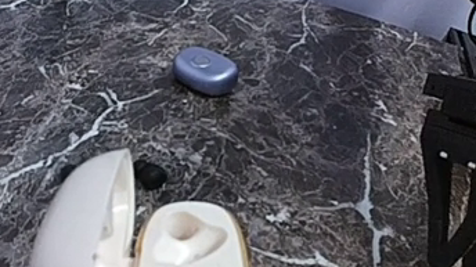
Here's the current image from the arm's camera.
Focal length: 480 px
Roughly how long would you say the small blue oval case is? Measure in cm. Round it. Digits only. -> 6
